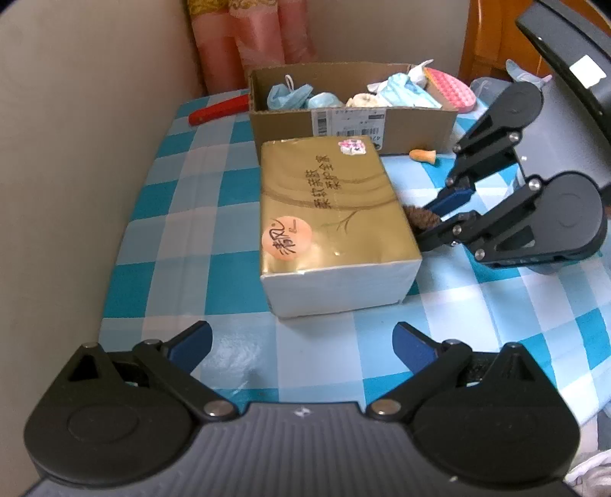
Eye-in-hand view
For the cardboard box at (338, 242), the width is 9.0 cm.
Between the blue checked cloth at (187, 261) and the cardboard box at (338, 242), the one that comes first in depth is the cardboard box.
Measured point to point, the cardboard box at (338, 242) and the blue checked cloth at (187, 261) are 14.3 cm apart.
